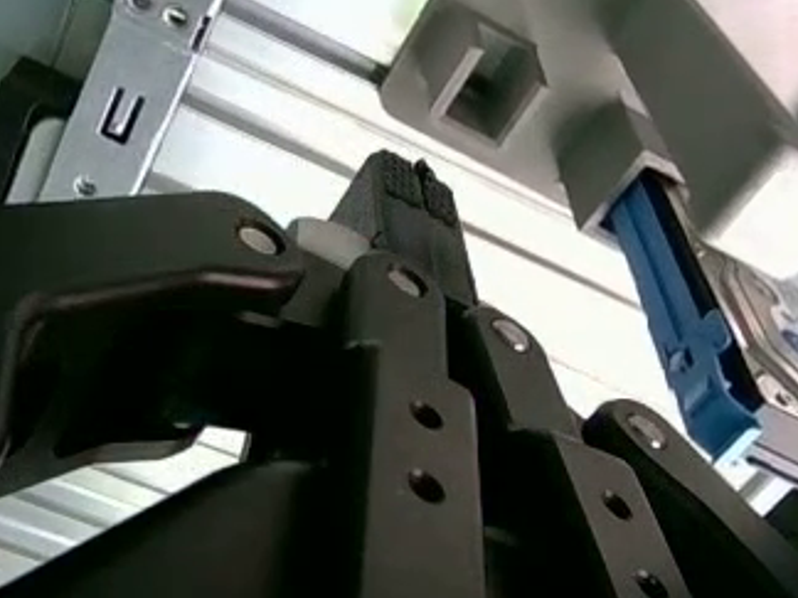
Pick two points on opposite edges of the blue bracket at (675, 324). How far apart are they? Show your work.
Real size ≈ 2.2 cm
Endpoints: (650, 336), (720, 305)
Apparent size = √((720 − 650)² + (336 − 305)²) = 77 px
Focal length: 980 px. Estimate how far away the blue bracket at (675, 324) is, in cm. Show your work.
Distance from the camera = focal length × real size ÷ apparent size = 980 × 2.2 ÷ 77 = 28.0 cm
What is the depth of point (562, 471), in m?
0.098
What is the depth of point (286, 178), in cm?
38.6
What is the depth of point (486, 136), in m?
0.326
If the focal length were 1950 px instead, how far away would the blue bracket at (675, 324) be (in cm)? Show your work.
Distance from the camera = focal length × real size ÷ apparent size = 1950 × 2.2 ÷ 77 = 55.7 cm
